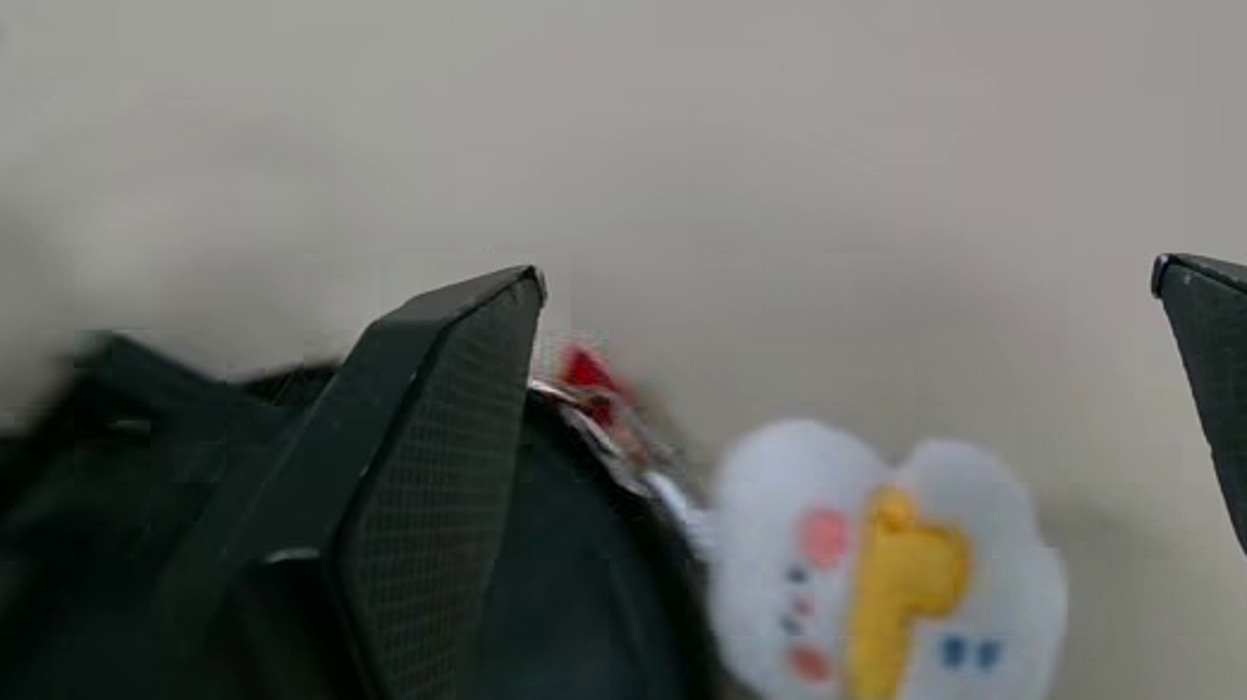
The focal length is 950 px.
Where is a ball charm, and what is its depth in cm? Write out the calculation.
Position in the image: (882, 622)
Opposite edges: (709, 576), (1064, 625)
Size in pixels = √((1064 - 709)² + (625 - 576)²) = 358 px
Physical size ≈ 6.3 cm
Distance = focal length × physical size / size in pixels = 950 × 6.3 / 358 = 16.7 cm
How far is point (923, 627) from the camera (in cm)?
15.6
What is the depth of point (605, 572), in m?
0.182
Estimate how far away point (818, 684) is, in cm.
15.9
